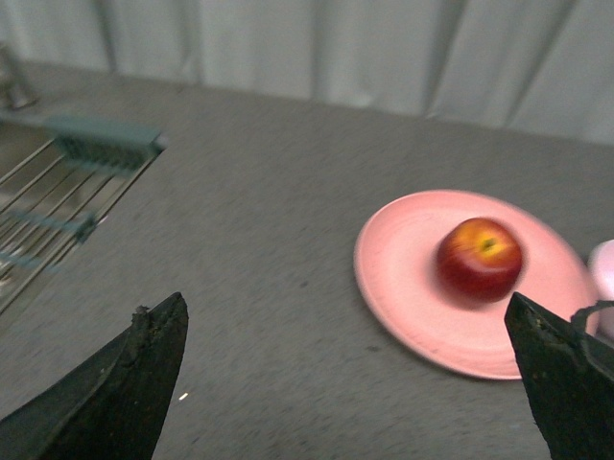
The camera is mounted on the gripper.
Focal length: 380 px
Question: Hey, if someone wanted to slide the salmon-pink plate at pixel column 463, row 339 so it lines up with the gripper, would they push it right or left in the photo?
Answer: left

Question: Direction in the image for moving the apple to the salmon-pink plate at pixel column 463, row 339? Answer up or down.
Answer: down

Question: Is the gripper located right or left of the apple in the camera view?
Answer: left

